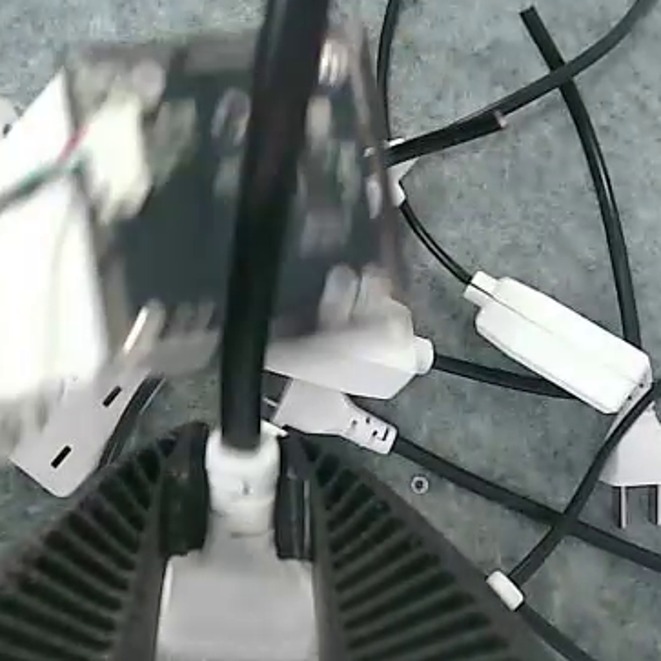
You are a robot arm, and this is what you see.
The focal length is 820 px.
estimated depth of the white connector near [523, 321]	25.4 cm.
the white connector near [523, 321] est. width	2.2 cm.
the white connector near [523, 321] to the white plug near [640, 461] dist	6.7 cm.
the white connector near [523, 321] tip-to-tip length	5.9 cm.
